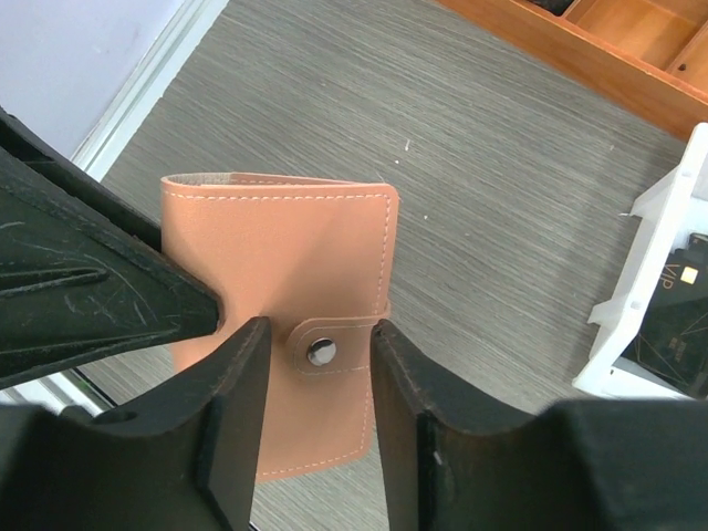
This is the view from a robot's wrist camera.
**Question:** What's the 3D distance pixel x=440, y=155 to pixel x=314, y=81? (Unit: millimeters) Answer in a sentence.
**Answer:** Pixel x=440, y=155 and pixel x=314, y=81 sit about 139 mm from each other.

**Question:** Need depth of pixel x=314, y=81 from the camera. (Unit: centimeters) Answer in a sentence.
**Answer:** From where the picture was taken, pixel x=314, y=81 is about 44.5 cm away.

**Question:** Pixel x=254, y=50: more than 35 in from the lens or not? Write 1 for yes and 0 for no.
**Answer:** 0

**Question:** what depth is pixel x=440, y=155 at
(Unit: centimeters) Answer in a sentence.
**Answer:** Along the camera's viewing axis, pixel x=440, y=155 is 41.1 cm out.

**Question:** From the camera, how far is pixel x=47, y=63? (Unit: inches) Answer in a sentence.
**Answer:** Pixel x=47, y=63 is at a depth of 17.6 in.

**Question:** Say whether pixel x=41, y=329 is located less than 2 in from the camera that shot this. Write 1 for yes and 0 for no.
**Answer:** 0

